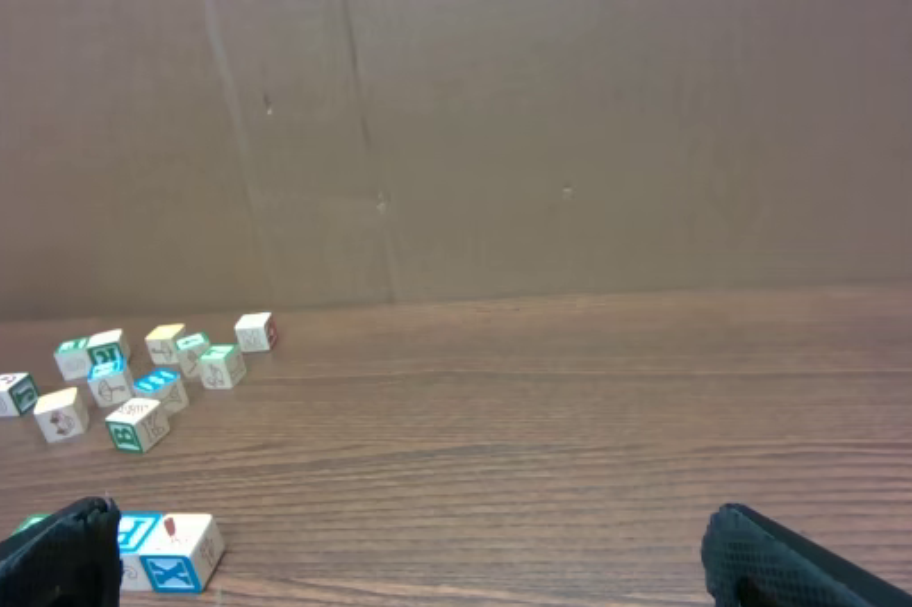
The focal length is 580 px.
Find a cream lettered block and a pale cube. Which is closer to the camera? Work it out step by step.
Cream lettered block: pixel (63, 413), depth ≈ 47.5 cm
Pale cube: pixel (181, 552), depth ≈ 31.1 cm
Comparison: 31.1 < 47.5
Answer: pale cube
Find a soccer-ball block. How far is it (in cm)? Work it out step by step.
Location: (8, 393)
Endpoints: (0, 375), (20, 415)
Span in the image = sqrt((20 - 0)^2 + (415 - 375)^2) = 45 px
Real span ≈ 4.1 cm
Distance = focal length * real span / span in the image = 580 * 4.1 / 45 = 52.8 cm
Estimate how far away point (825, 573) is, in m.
0.069
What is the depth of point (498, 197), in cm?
59.1
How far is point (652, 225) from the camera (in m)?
0.577
